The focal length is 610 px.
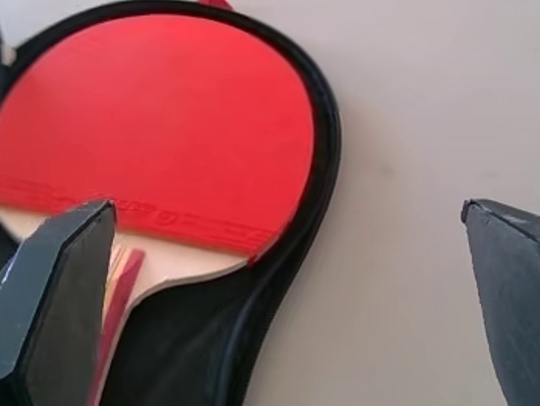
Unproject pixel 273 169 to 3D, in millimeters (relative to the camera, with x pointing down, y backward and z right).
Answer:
(-16, -291, 1)

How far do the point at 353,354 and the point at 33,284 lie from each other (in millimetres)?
186

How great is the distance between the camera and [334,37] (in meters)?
0.379

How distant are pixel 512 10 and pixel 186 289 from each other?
299 mm

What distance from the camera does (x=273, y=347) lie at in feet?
0.834

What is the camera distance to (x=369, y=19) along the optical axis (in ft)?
1.282

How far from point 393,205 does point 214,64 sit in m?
0.120

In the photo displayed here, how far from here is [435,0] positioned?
408 mm

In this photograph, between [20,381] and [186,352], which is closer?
[20,381]

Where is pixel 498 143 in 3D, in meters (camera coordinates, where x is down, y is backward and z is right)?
(-0.033, -0.338, 0.125)

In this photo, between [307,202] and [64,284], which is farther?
[307,202]

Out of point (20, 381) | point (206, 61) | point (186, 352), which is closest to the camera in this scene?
point (20, 381)

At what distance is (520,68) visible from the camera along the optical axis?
14.83 inches

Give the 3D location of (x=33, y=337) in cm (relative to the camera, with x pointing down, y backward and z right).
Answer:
(1.8, -8.3, -3.3)

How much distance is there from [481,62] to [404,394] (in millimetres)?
221

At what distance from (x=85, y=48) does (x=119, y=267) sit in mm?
141

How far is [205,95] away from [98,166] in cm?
6.8

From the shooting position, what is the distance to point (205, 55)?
1.076 feet

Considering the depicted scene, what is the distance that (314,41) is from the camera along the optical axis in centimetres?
37.5

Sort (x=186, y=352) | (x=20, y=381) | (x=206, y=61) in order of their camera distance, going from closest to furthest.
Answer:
(x=20, y=381), (x=186, y=352), (x=206, y=61)

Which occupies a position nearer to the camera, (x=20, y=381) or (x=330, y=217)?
(x=20, y=381)

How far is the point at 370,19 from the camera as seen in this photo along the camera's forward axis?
391 millimetres

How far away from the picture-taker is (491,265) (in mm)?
112
